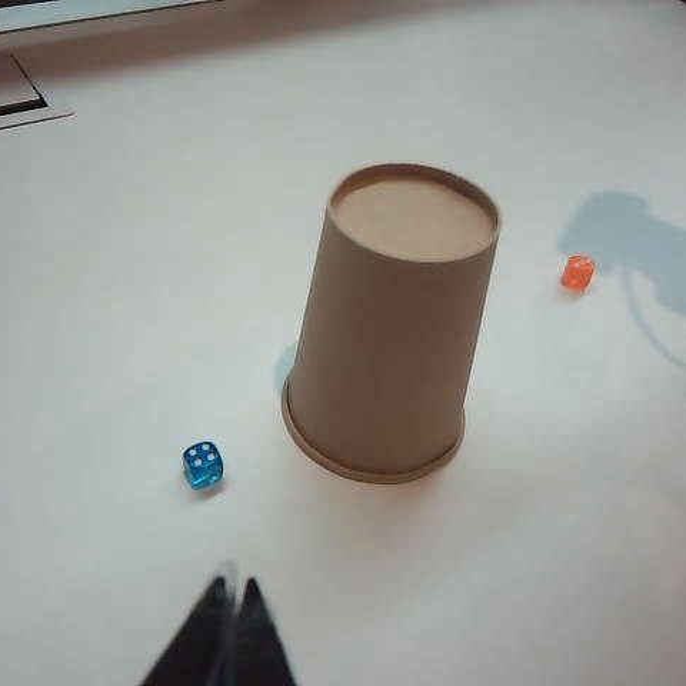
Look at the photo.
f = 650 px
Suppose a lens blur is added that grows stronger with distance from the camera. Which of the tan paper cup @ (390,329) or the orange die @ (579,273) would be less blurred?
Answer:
The tan paper cup
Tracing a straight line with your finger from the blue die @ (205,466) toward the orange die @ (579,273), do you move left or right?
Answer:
Right
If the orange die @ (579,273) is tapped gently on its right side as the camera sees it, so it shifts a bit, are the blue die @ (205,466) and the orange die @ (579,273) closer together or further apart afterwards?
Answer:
Closer together
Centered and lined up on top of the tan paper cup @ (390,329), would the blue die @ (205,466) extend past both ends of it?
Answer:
No
